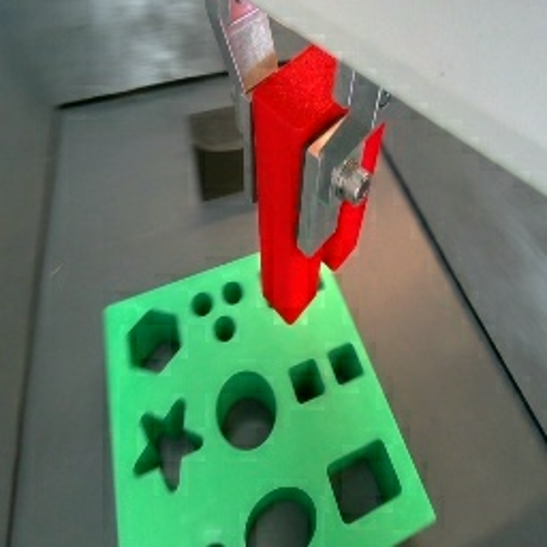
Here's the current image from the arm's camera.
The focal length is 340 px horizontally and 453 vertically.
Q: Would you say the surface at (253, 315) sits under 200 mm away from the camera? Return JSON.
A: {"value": false}
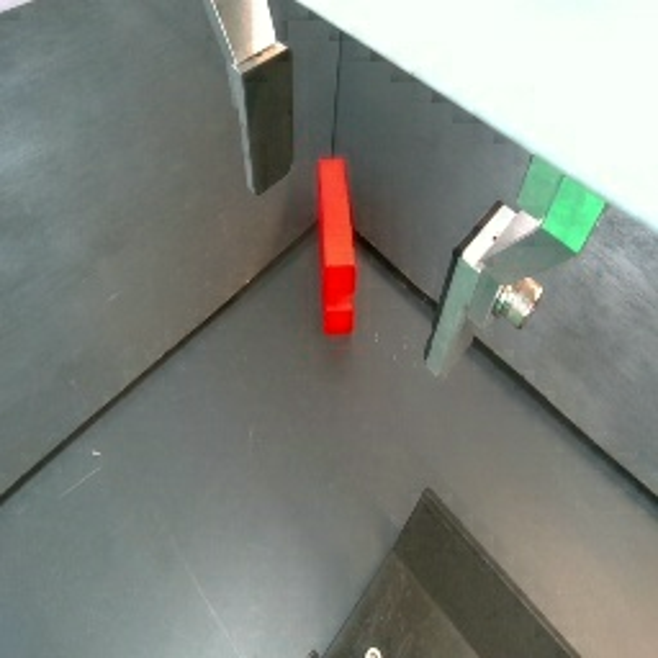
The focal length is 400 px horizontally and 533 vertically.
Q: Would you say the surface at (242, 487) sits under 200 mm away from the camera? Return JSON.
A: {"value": false}
